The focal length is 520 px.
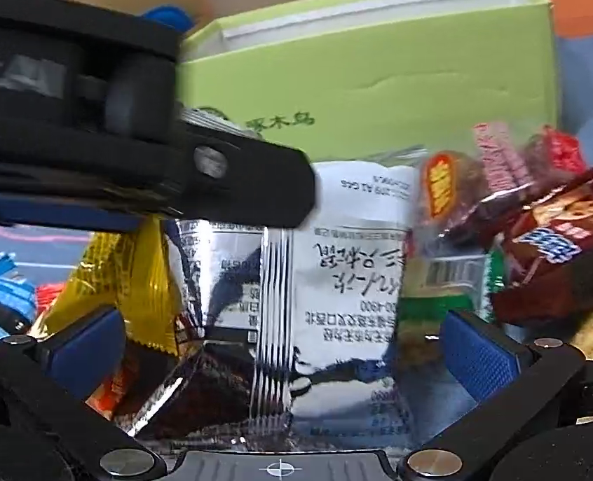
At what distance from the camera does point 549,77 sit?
0.263 m

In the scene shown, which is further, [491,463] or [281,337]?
[281,337]

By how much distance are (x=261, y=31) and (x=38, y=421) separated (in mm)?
440

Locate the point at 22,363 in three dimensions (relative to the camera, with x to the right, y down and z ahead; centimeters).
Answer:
(-4.6, 2.2, 7.9)

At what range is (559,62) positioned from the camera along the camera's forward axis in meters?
0.388

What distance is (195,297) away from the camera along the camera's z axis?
14.2cm

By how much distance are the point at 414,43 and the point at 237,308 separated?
20.5 centimetres

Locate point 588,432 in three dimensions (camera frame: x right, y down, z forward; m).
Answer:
(0.040, 0.028, 0.061)

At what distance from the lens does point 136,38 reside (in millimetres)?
66

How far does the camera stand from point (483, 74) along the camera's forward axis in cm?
27.5

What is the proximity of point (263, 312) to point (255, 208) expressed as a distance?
2.08 inches

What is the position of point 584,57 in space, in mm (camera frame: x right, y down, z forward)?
(250, -152, 384)

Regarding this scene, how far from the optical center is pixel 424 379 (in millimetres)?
188

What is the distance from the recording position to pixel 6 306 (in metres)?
0.253

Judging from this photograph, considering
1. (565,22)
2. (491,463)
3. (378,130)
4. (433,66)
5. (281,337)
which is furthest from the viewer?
(565,22)

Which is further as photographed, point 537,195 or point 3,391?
point 537,195

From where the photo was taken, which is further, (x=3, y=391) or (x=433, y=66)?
(x=433, y=66)

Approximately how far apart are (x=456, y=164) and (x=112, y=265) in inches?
6.91

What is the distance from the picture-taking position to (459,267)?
0.675 feet

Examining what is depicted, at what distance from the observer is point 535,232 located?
184 millimetres

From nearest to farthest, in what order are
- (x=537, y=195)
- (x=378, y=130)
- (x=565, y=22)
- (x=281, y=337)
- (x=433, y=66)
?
(x=281, y=337)
(x=537, y=195)
(x=433, y=66)
(x=378, y=130)
(x=565, y=22)

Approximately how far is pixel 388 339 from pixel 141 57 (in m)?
0.100

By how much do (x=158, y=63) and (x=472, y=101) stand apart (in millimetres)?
255
